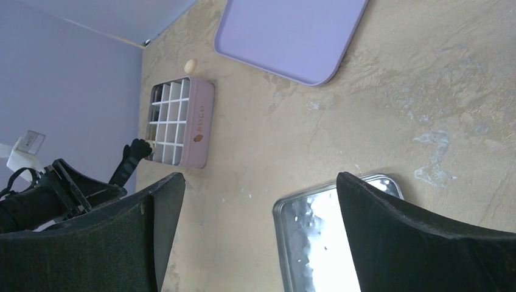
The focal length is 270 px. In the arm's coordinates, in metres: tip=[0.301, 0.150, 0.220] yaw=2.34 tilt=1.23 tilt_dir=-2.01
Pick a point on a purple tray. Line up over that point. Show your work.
Purple tray: pixel (285, 36)
Spot straight below the gripper: (392, 187)
Gap right in the picture ≈ -0.138 m
Gap up in the picture ≈ 0.247 m
Picture right, in the arm's axes = (cos(yaw), sin(yaw)) = (cos(2.34), sin(2.34)) = (-0.696, 0.718)
Picture up, in the arm's axes = (-sin(yaw), cos(yaw)) = (-0.718, -0.696)
Move = gap right · picture right + gap up · picture up = -0.138 · (-0.696, 0.718) + 0.247 · (-0.718, -0.696) = (-0.081, -0.271) m
New position = tip + move = (0.301, 0.150) + (-0.081, -0.271) = (0.220, -0.121) m
Length of the move = √((-0.081)² + (-0.271)²) = 0.283 m
Lined up before moving (within 0.02 m)? 0.283 ≥ 0.02, so no
